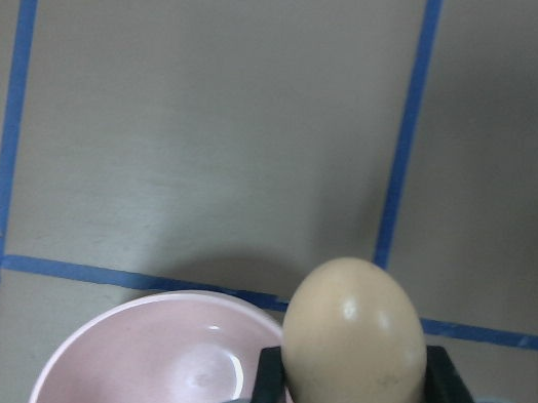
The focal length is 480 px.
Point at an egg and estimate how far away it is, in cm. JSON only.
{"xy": [354, 348], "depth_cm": 12.7}
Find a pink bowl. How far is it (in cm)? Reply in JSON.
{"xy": [164, 356], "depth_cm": 29.1}
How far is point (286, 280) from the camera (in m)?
0.30
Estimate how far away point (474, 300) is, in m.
0.31
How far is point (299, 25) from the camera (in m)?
0.29
